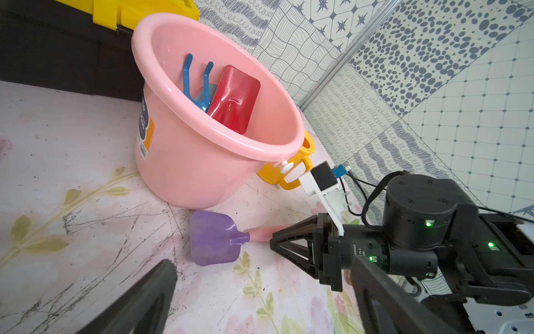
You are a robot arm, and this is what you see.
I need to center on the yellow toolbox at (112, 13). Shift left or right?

left

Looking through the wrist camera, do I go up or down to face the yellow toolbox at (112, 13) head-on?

up

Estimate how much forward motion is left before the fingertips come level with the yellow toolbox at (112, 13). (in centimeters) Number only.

21.0

